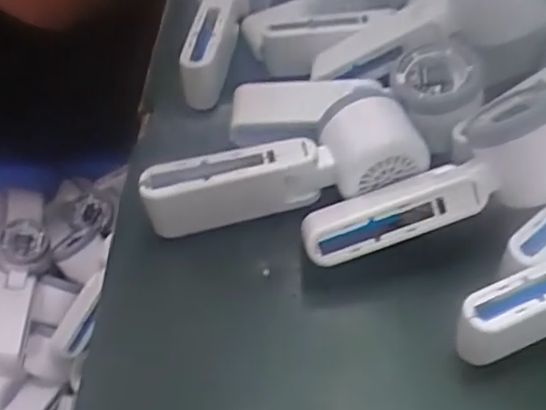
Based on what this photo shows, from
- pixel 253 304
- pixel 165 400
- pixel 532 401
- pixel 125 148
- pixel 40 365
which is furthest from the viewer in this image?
pixel 125 148

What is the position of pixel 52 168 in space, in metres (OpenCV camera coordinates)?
(-0.286, -0.047, 0.866)

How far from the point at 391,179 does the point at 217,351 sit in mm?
140

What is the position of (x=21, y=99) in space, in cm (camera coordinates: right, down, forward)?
(-31.6, -13.3, 84.4)

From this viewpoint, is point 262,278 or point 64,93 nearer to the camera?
point 262,278

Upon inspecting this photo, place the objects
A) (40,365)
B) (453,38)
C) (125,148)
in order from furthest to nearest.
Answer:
(125,148), (40,365), (453,38)

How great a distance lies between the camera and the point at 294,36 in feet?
1.549

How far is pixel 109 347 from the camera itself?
34.9 cm

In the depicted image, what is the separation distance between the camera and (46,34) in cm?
73.5

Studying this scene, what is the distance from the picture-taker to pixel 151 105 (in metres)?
0.471

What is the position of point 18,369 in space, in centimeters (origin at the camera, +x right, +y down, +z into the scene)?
(-27.4, 17.7, 72.1)

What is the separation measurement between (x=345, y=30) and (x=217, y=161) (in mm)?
153

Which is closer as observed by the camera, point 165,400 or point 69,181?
point 165,400

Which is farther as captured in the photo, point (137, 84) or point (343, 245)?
point (137, 84)

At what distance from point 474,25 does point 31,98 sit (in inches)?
23.60

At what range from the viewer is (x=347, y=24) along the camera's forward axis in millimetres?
463

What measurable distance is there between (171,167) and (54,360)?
440 millimetres

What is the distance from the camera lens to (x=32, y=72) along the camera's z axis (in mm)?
802

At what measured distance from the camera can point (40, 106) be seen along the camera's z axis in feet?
2.742

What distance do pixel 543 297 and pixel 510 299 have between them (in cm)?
1.6

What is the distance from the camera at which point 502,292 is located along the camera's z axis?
31.7cm

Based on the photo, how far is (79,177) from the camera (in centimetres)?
86.1

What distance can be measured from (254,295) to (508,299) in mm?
143
